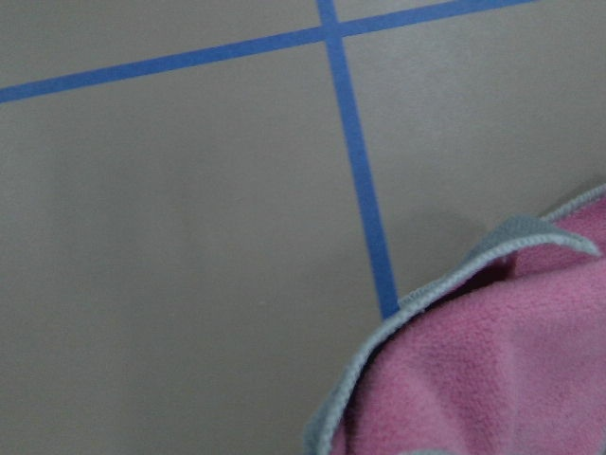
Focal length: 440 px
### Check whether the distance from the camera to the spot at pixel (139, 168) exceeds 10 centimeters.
yes

